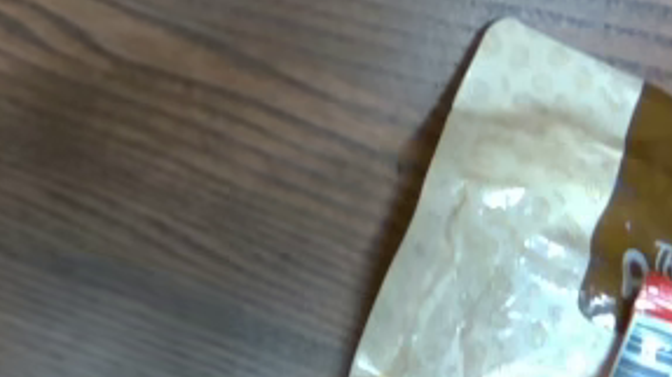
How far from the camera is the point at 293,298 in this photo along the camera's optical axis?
221 millimetres

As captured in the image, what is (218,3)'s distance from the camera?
202 millimetres

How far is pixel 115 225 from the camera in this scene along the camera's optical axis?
21.4 cm

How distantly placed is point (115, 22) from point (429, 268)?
0.355ft

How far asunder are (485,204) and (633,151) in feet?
0.130

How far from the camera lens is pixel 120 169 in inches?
8.27

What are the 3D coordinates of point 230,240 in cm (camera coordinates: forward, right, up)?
(21.6, -3.1, -1.5)

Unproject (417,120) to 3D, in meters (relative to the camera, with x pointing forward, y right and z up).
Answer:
(0.211, 0.021, 0.018)

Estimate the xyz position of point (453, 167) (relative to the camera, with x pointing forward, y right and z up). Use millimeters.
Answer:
(211, 30, 5)

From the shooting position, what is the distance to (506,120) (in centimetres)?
20.9

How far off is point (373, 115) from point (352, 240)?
0.116 ft

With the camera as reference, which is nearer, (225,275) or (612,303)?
(612,303)

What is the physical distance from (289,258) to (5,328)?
0.294ft

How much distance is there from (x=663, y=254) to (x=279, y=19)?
0.116 m

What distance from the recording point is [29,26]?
0.658 feet

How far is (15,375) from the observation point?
0.730ft

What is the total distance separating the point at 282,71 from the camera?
20.6 centimetres

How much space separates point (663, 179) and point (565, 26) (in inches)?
1.85

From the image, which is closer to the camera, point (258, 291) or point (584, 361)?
point (584, 361)

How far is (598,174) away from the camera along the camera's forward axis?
8.11 inches
